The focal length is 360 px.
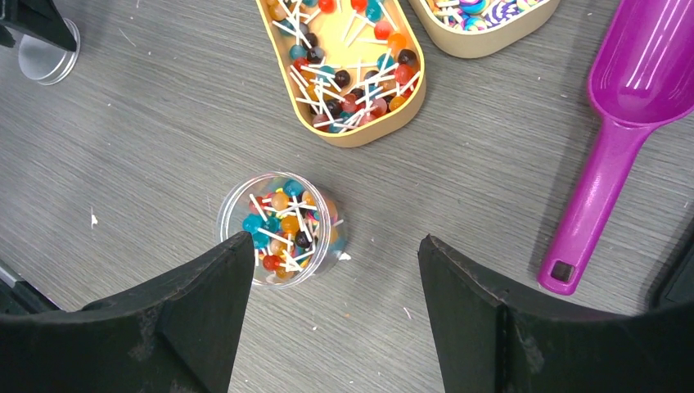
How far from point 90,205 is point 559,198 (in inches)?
17.56

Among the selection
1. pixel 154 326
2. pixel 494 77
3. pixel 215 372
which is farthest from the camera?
pixel 494 77

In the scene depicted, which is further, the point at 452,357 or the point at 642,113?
the point at 642,113

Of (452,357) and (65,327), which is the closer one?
(65,327)

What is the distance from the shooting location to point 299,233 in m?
0.268

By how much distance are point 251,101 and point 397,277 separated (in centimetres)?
21.0

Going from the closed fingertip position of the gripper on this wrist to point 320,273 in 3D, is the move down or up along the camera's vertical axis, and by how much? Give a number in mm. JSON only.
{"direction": "down", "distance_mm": 40}

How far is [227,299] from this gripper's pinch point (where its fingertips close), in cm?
5.0

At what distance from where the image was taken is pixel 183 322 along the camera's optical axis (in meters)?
0.084

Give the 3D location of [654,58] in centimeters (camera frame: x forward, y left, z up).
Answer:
(21.8, -19.4, 8.9)

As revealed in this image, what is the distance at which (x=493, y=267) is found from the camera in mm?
257

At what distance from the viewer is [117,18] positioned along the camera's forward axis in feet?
1.322

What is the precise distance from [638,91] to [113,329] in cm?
30.0

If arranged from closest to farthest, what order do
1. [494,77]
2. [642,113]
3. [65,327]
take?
[65,327]
[642,113]
[494,77]

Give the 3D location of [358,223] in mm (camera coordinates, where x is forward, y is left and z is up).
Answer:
(291, -13, -18)

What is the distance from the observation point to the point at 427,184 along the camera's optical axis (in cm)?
27.8

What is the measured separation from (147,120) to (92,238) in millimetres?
138

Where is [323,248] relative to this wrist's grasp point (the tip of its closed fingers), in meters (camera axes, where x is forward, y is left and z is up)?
(0.094, 0.010, -0.014)

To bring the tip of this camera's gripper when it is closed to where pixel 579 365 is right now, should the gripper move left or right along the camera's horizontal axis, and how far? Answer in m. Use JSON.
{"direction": "right", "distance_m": 0.040}

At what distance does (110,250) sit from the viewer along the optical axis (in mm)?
363

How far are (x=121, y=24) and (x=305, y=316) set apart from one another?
38.6 centimetres

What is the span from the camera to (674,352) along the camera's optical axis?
4.0 centimetres

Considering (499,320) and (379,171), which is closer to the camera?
(499,320)

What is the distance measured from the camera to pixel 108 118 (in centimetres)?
38.8

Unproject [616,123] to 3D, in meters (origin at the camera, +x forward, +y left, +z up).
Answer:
(0.208, -0.163, 0.046)

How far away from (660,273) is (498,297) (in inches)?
8.89

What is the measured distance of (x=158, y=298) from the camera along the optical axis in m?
0.081
